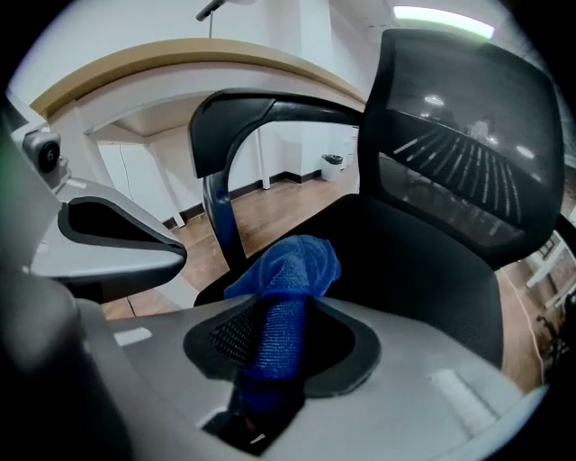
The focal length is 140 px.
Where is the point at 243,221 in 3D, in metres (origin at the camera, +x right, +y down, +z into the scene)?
(-0.333, -0.052, 1.018)

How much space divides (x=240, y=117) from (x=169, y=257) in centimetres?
13.4

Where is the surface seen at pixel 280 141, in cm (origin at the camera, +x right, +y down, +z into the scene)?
(-6.8, -93.4, 131.6)

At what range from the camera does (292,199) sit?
4.139 feet

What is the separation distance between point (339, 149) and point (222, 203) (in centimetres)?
210.3

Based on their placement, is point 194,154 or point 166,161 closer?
point 194,154

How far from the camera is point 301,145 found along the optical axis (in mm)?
1260

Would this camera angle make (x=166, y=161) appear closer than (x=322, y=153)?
Yes

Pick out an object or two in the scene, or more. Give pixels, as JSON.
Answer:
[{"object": "cloth", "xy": [291, 264]}, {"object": "mesh backrest", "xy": [467, 136]}, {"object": "seat", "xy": [414, 262]}]

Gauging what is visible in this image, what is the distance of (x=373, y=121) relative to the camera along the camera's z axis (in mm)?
214

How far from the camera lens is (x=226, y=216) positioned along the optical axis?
153 millimetres

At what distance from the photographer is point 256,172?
1331 millimetres

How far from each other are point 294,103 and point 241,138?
0.083 m

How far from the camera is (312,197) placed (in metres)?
1.289

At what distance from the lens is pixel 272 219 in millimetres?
1036

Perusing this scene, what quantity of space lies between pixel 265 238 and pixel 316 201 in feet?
2.067

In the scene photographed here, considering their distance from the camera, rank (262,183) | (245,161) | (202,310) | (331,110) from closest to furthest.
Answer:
(202,310) → (331,110) → (245,161) → (262,183)

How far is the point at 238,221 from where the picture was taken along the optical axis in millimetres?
1030
